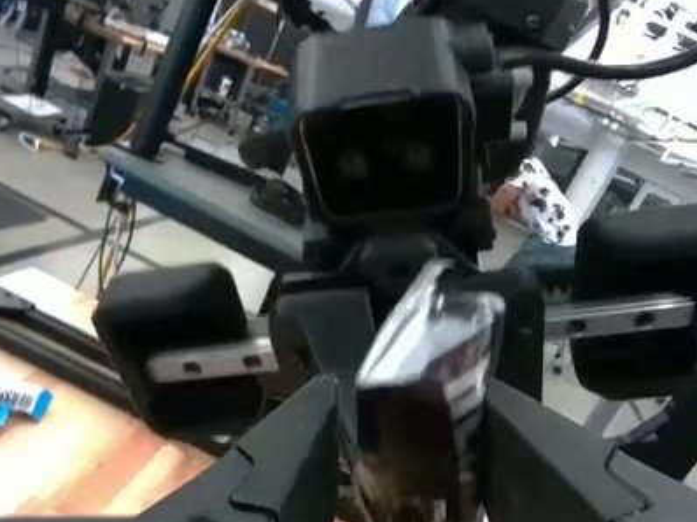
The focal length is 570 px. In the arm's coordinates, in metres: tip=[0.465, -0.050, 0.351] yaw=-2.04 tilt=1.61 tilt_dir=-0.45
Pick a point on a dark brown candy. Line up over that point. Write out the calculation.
Dark brown candy: at (429, 402)
Spot straight below the gripper: below the picture
Offset right in the picture ≈ -0.004 m
Offset up in the picture ≈ -0.022 m (as if seen from straight overhead; perspective puts the point's pixel above the landing spot)
Picture right, in the arm's axes = (cos(yaw), sin(yaw)) = (cos(-2.04), sin(-2.04)) = (-0.452, -0.892)
Picture up, in the arm's axes = (-sin(yaw), cos(yaw)) = (0.892, -0.452)
Move = offset right × picture right + offset up × picture up = -0.004 × (-0.452, -0.892) + (-0.022) × (0.892, -0.452) = (-0.018, 0.014) m
Goal = tip + move = (0.465, -0.050) + (-0.018, 0.014) = (0.447, -0.036) m
Length of the move = √((-0.018)² + 0.014²) = 0.023 m
Lined up before moving (within 0.02 m)? 0.023 ≥ 0.02, so no
